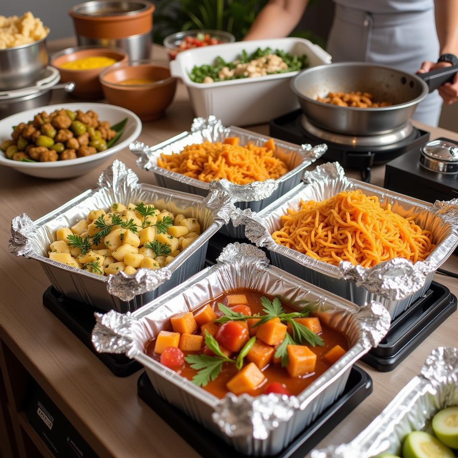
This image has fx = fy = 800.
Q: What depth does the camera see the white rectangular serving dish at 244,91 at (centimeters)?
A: 140.3 centimeters.
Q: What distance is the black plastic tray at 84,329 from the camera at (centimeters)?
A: 95.9 centimeters.
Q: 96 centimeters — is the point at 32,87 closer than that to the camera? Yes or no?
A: No.
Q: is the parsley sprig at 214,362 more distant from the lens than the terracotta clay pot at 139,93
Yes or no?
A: No.
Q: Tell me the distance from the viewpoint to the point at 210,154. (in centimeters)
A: 119.7 centimeters.
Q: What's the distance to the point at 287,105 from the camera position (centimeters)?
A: 145.8 centimeters.
